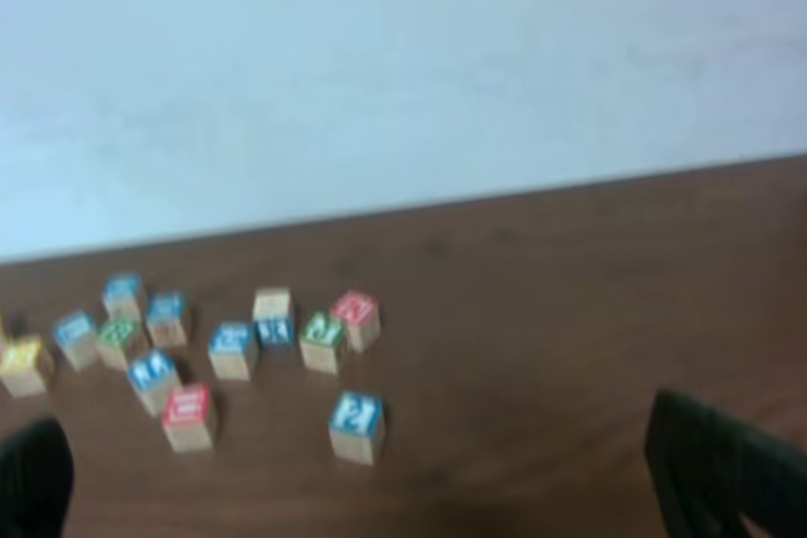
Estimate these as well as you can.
Q1. Depth of the red-lettered cube at pixel (357,308) from the viewer?
A1. I'd estimate 0.470 m.

Q2. Depth of the block at pixel (357,428) from the viewer?
A2. I'd estimate 0.374 m.

Q3. how far away is the block at pixel (357,428) from the red-lettered cube at pixel (357,308)
A3. Just about 0.118 m.

Q4. Is the block at pixel (357,428) more than 0.06 m wide, edge to edge?
A4. No

